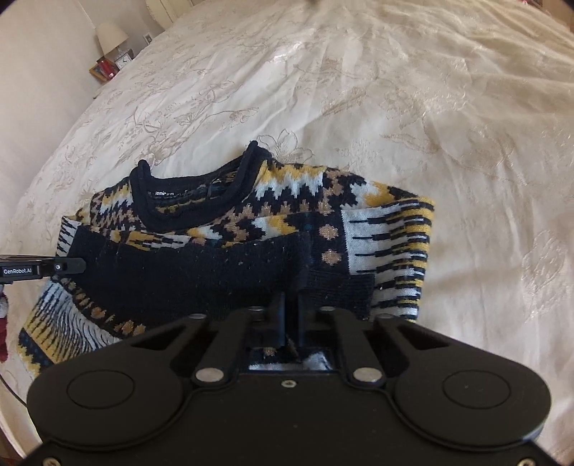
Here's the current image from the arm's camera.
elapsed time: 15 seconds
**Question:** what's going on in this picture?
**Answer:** a patterned knit sweater is spread out on a light bed cover, with a black gripper in the foreground and another gripper reaching in from the left.

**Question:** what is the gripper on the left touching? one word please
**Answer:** sweater

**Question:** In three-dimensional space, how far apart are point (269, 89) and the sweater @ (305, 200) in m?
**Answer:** about 0.20 metres

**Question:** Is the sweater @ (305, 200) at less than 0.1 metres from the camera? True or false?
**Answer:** false

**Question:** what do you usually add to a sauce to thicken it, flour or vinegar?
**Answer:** flour

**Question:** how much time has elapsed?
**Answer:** 15 seconds

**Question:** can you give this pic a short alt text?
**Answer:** a patterned navy, yellow and white sweater lies on a cream-colored bed.

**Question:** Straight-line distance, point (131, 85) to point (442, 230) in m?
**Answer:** about 0.83 metres

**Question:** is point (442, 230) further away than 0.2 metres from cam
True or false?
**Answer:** false

